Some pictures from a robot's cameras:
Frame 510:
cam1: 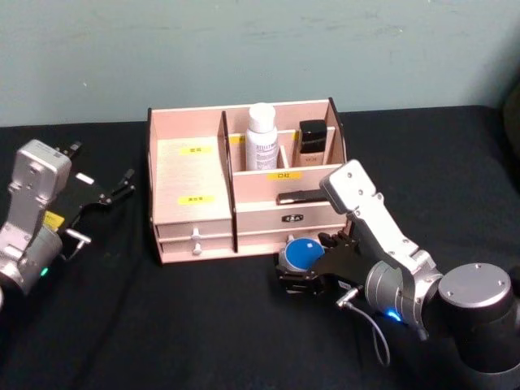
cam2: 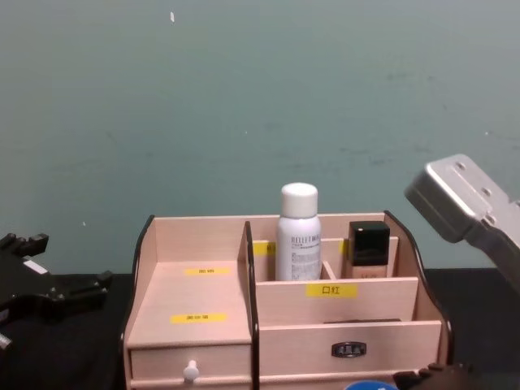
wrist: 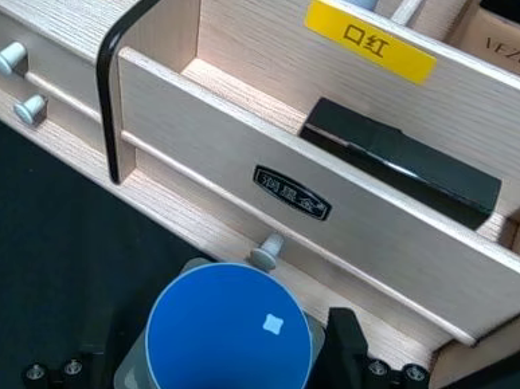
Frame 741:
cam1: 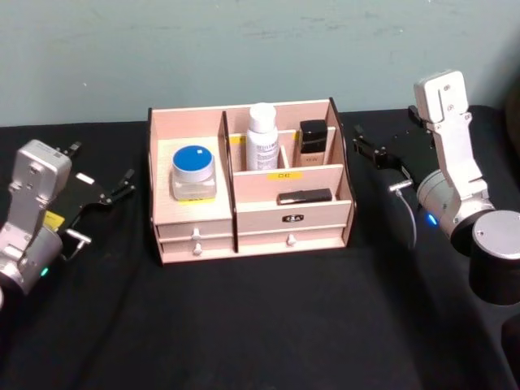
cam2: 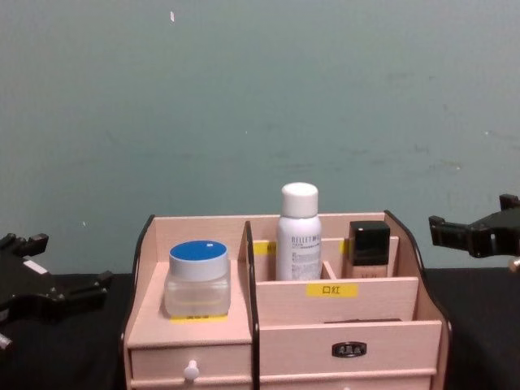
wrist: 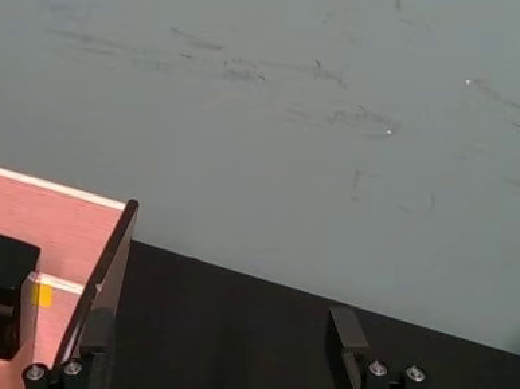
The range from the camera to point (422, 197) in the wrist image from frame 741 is 43 centimetres.
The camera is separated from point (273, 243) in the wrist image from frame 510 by 23 centimetres.
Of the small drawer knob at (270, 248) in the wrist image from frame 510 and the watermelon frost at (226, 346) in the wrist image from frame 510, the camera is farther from the small drawer knob.
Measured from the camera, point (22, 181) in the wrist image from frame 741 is 26 centimetres away.
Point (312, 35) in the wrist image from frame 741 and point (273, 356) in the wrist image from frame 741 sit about 23 centimetres from each other.
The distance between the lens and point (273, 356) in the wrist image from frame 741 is 39 centimetres.
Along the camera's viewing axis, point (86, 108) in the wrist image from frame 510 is 22 centimetres out.
